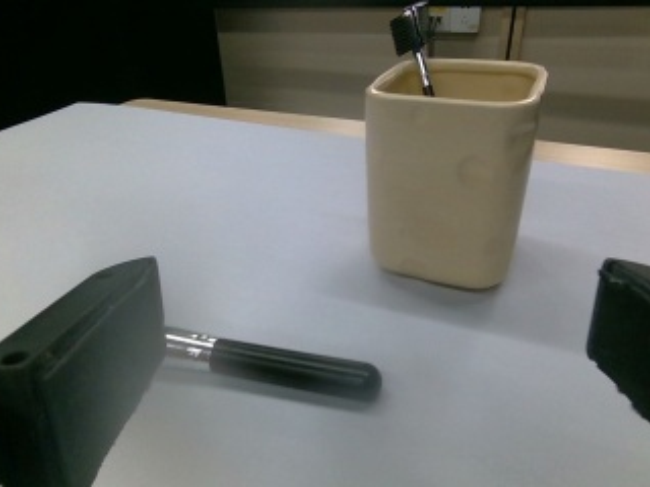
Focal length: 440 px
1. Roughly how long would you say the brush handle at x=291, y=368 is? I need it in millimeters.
80 mm
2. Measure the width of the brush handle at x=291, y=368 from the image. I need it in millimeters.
15 mm
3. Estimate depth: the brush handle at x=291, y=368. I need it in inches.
8 in
